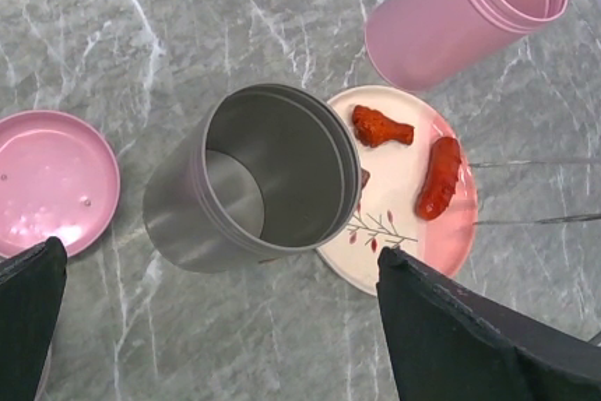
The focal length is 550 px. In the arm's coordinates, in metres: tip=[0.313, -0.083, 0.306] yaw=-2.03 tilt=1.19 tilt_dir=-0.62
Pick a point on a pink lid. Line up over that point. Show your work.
Pink lid: pixel (39, 175)
Where the gripper would land: (92, 313)
Error right in the image ≈ -0.049 m
Error up in the image ≈ 0.100 m
Image right, in the arm's axes = (cos(yaw), sin(yaw)) = (cos(-2.03), sin(-2.03)) = (-0.443, -0.896)
Image up, in the arm's axes = (-sin(yaw), cos(yaw)) = (0.896, -0.443)
Move = error right × image right + error up × image up = -0.049 × (-0.443, -0.896) + 0.100 × (0.896, -0.443) = (0.111, 0.000) m
New position = tip + move = (0.313, -0.083) + (0.111, 0.000) = (0.424, -0.083) m
Distance to move = √(0.111² + 0.000²) = 0.111 m
Lined up before moving (within 0.02 m)? 0.111 ≥ 0.02, so no
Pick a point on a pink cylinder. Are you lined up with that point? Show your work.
Pink cylinder: pixel (421, 38)
Where the gripper would land: (92, 313)
Error right in the image ≈ 0.266 m
Error up in the image ≈ 0.256 m
Image right, in the arm's axes = (cos(yaw), sin(yaw)) = (cos(-2.03), sin(-2.03)) = (-0.443, -0.896)
Image up, in the arm's axes = (-sin(yaw), cos(yaw)) = (0.896, -0.443)
Move = error right × image right + error up × image up = 0.266 × (-0.443, -0.896) + 0.256 × (0.896, -0.443) = (0.112, -0.352) m
New position = tip + move = (0.313, -0.083) + (0.112, -0.352) = (0.425, -0.435) m
Distance to move = √(0.112² + (-0.352)²) = 0.369 m
Lined up (within 0.02 m)? 0.369 ≥ 0.02, so no
